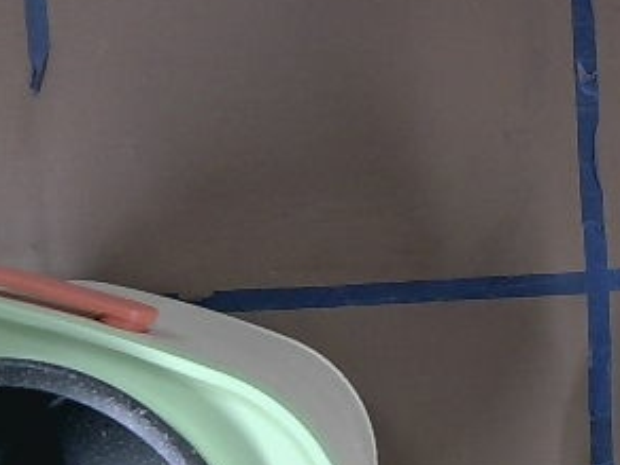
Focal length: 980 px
Does the gap between the lens and the surface at (181, 79) exceed 60 centimetres? Return a boolean. Answer: false
does the camera sit more than 20 centimetres from the cooker located at (294, 455)
Return a boolean. Answer: true
Kindly provide the distance between the cooker located at (294, 455) and the surface at (22, 366). Give it in centimetres. Roughly is fine. Say it as you would aloud. Answer: eight centimetres
